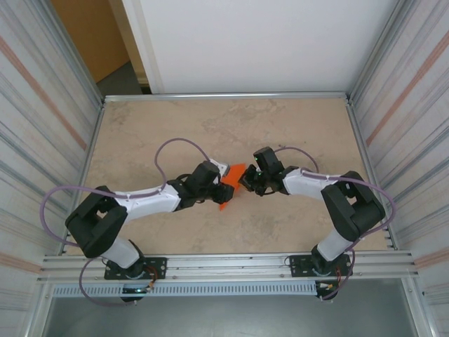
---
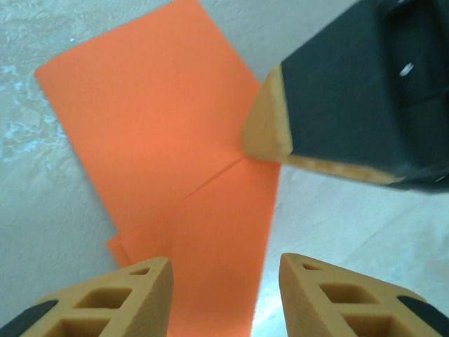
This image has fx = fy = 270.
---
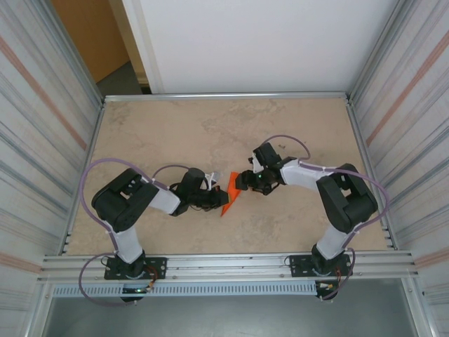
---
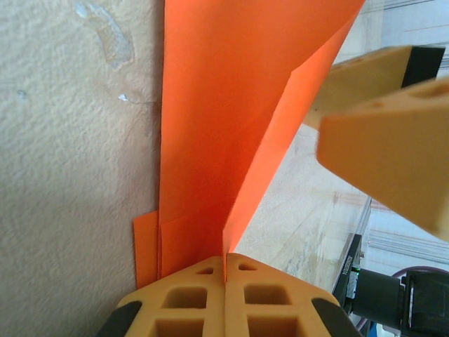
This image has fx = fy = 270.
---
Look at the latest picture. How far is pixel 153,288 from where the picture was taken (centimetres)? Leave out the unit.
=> 7.0
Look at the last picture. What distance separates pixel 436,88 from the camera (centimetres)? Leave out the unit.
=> 7.2
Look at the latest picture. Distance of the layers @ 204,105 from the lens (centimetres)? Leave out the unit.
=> 8.4
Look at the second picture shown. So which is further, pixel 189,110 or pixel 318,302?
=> pixel 189,110
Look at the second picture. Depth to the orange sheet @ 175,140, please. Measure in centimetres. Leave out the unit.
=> 15.4
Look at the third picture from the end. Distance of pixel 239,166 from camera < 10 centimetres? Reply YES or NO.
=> NO
